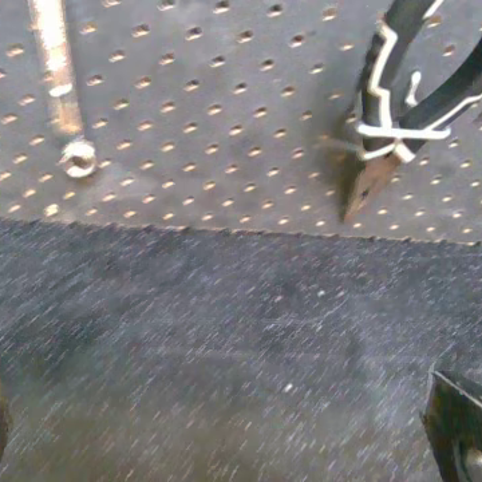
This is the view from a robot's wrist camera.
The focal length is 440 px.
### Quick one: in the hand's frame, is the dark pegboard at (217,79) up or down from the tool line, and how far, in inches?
up by 1.9 in

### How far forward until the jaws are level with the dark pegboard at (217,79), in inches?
approximately 6.8 in

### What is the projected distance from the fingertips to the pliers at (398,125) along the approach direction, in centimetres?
approximately 15.2 cm

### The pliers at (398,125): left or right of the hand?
right

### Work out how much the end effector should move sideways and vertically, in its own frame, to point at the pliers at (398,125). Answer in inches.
right by 3.3 in, up by 1.2 in

